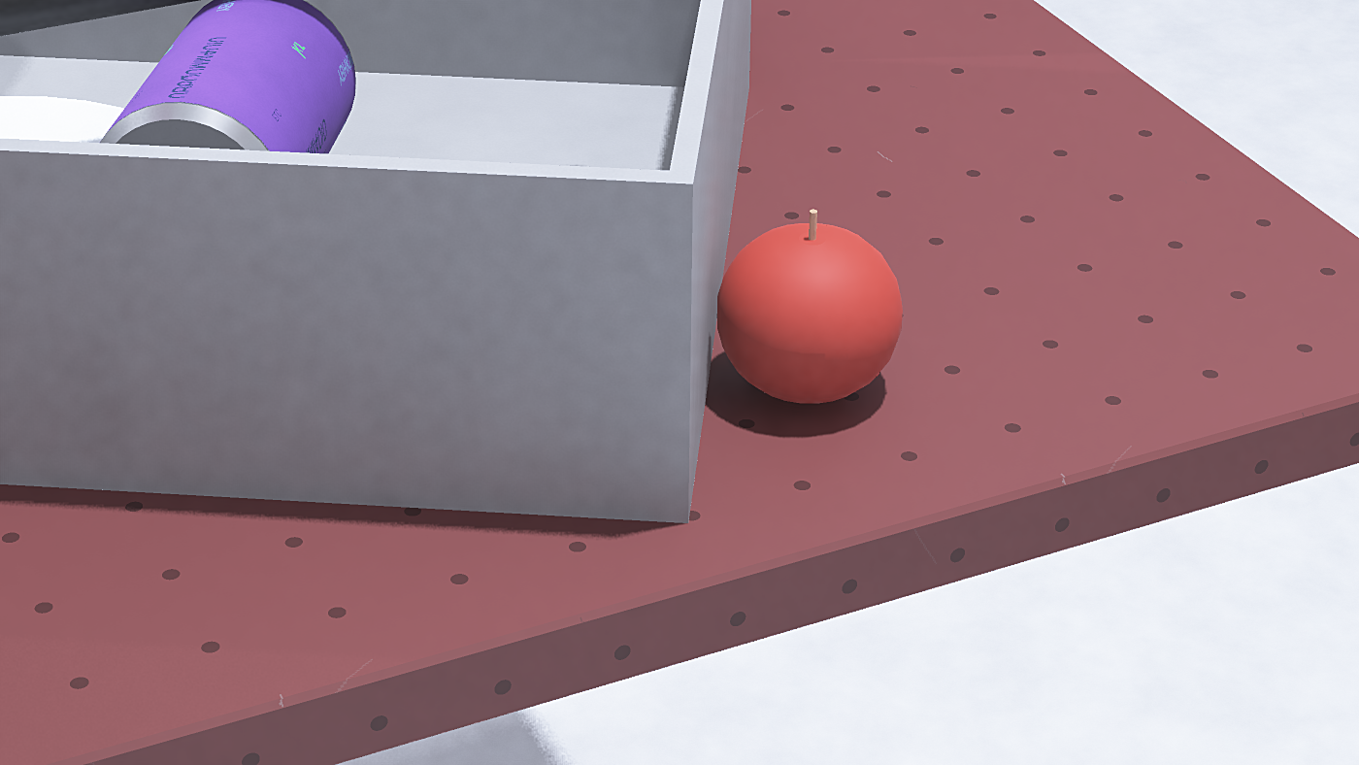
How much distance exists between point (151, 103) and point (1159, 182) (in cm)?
38.6

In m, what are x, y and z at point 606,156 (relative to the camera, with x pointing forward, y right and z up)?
(1.059, -0.028, 0.086)

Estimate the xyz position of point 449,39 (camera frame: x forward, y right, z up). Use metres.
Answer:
(1.106, -0.091, 0.137)

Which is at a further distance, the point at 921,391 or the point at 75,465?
the point at 921,391

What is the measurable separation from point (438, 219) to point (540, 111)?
285mm

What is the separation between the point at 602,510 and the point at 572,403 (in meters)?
0.04

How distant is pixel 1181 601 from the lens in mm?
2060

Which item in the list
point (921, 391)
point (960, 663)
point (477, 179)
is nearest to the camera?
point (477, 179)

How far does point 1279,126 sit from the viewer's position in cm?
270.2

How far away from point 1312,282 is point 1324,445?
0.268 feet

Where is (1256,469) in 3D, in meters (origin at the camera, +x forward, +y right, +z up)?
(0.923, 0.192, -0.029)

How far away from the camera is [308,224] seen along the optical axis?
81.7 centimetres

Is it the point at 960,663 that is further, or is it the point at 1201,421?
the point at 960,663

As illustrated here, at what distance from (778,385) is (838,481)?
0.04 metres

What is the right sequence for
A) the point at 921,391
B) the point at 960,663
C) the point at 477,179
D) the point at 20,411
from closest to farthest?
the point at 477,179, the point at 20,411, the point at 921,391, the point at 960,663

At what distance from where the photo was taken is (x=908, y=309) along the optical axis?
973 mm

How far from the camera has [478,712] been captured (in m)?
0.82

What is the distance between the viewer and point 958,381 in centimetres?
93.4

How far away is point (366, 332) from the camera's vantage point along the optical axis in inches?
32.89

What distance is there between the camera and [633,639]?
0.84 metres

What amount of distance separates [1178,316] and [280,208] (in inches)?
13.06

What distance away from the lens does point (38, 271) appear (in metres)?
0.83

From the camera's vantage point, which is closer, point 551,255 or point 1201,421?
point 551,255
